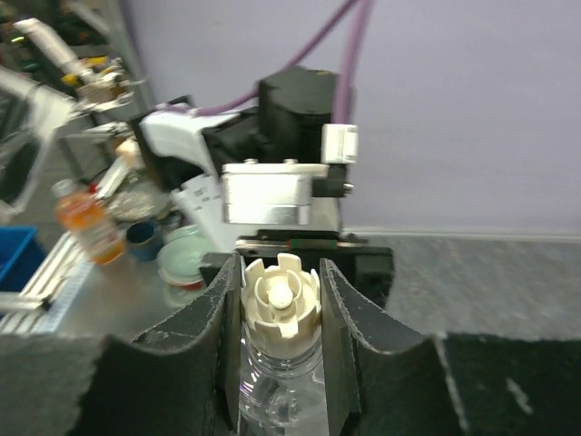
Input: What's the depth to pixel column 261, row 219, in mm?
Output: 164 mm from the camera.
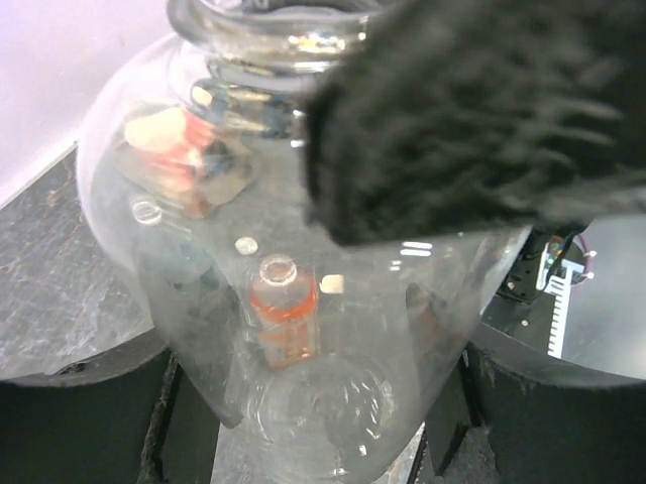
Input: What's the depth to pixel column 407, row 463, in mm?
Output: 438 mm from the camera.
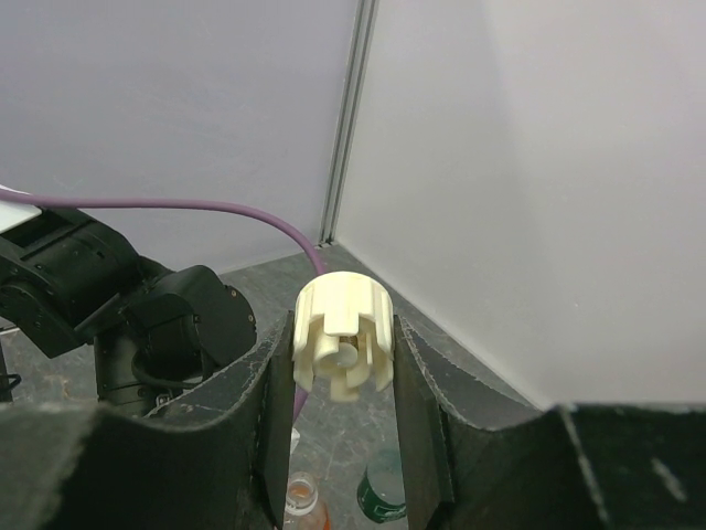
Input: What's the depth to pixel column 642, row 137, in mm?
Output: 579 mm from the camera.
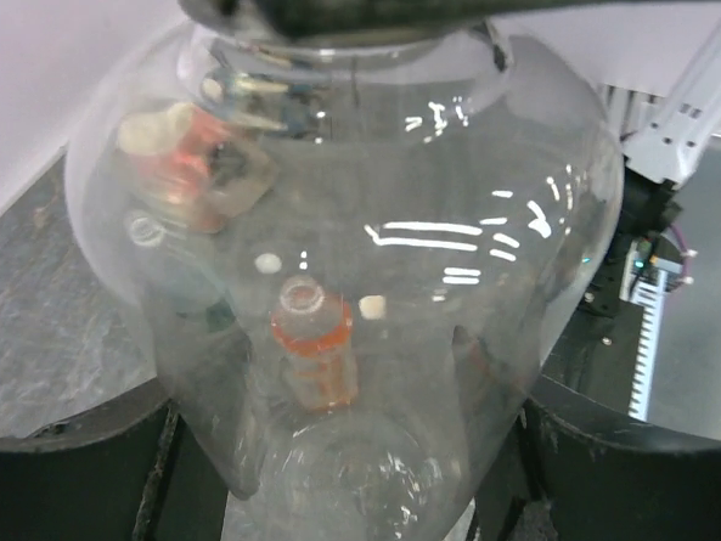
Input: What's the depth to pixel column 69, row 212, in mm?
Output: 649 mm from the camera.
